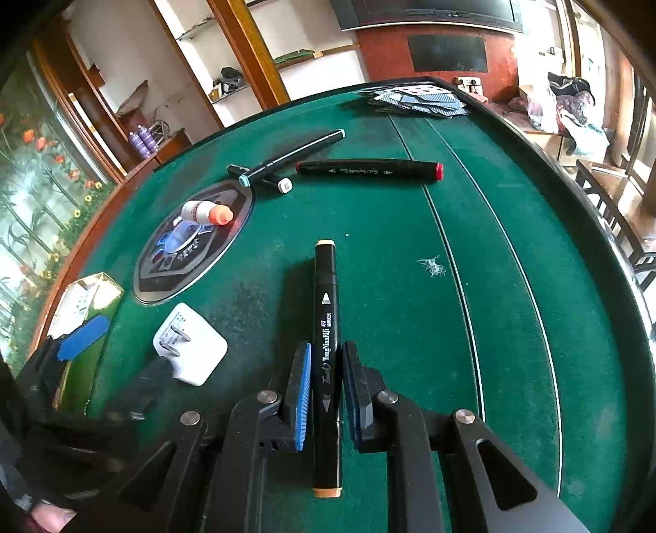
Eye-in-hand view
nearest pick (pixel <221, 402>, pixel <121, 380>)	Pixel <221, 402>
nearest pick (pixel <510, 250>, pixel <246, 243>)	Pixel <510, 250>
nearest pick (pixel <147, 353>, pixel <377, 381>)	Pixel <377, 381>
pixel <472, 409> depth value	95 millimeters
distance between pixel <377, 381> and pixel <121, 380>	240 millimeters
